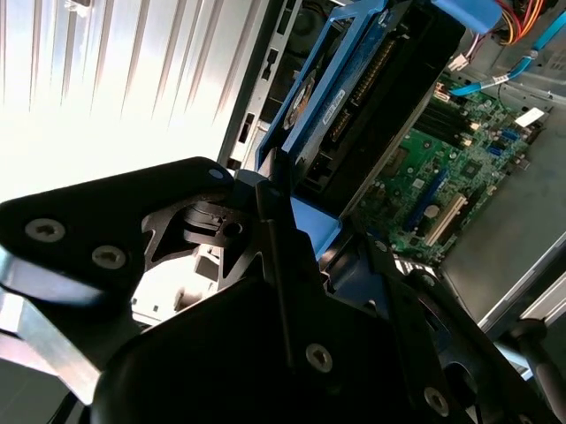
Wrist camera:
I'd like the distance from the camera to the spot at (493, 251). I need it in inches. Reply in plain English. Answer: The spot at (493, 251) lies at roughly 17.5 in from the camera.
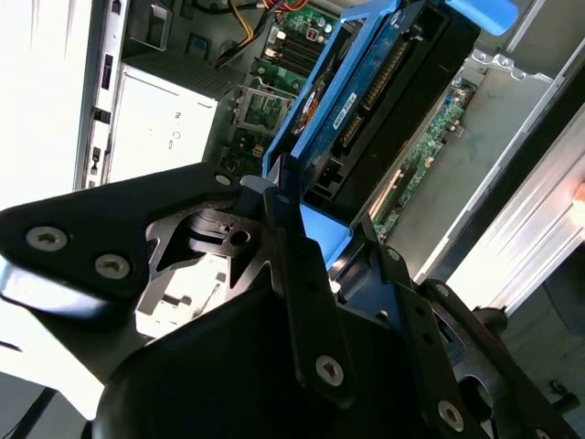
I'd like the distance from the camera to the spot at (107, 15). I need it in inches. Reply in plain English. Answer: The spot at (107, 15) lies at roughly 10.2 in from the camera.
